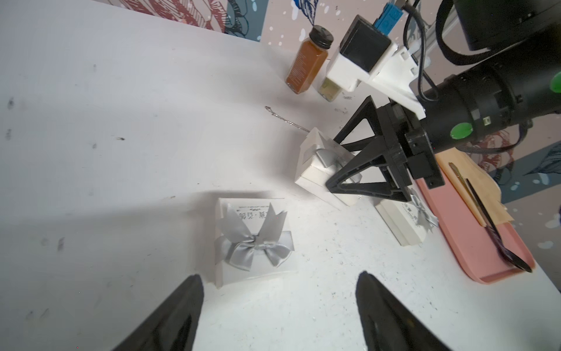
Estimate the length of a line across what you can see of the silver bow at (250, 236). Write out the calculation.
Real size ≈ 7.4 cm
Edge pixels: (218, 237), (291, 236)
Apparent size = sqrt((291 - 218)^2 + (237 - 236)^2) = 73 px
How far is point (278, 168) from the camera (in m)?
0.292
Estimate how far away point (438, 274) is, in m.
0.316
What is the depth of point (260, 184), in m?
0.267
